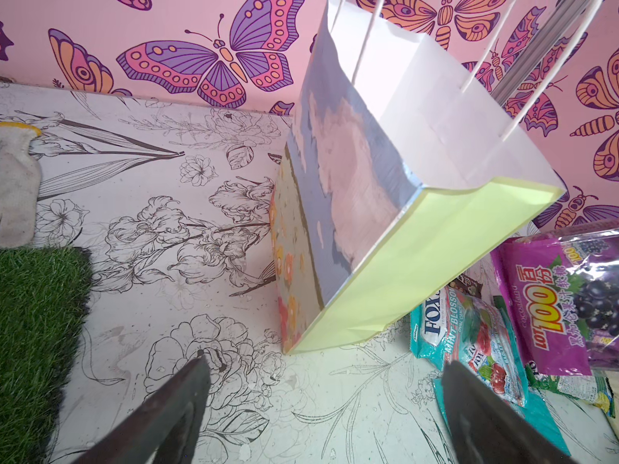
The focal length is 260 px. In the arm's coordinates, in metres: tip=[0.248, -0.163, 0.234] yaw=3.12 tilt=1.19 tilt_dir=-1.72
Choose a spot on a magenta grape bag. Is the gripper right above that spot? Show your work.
Magenta grape bag: pixel (608, 285)
Where the gripper would land: (256, 428)
Gap right in the image: about 0.293 m
Gap up in the image: about 0.095 m
Image right, in the arm's axes = (cos(yaw), sin(yaw)) = (cos(3.12), sin(3.12)) = (-1.000, 0.022)
Image up, in the arm's axes = (-sin(yaw), cos(yaw)) = (-0.022, -1.000)
Move = gap right * image right + gap up * image up = 0.293 * (-1.000, 0.022) + 0.095 * (-0.022, -1.000) = (-0.295, -0.089) m
New position = tip + move = (0.248, -0.163) + (-0.295, -0.089) = (-0.047, -0.252) m
Length of the move = sqrt((-0.295)^2 + (-0.089)^2) = 0.308 m
Lined up (within 0.02 m)? 0.308 >= 0.02, so no
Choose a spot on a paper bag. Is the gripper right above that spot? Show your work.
Paper bag: pixel (404, 189)
Where the gripper would land: (256, 428)
Gap right in the image: about 0.026 m
Gap up in the image: about 0.066 m
Image right, in the arm's axes = (cos(yaw), sin(yaw)) = (cos(3.12), sin(3.12)) = (-1.000, 0.022)
Image up, in the arm's axes = (-sin(yaw), cos(yaw)) = (-0.022, -1.000)
Move = gap right * image right + gap up * image up = 0.026 * (-1.000, 0.022) + 0.066 * (-0.022, -1.000) = (-0.027, -0.065) m
New position = tip + move = (0.248, -0.163) + (-0.027, -0.065) = (0.221, -0.228) m
Length of the move = sqrt((-0.027)^2 + (-0.065)^2) = 0.070 m
Lined up (within 0.02 m)? 0.070 >= 0.02, so no
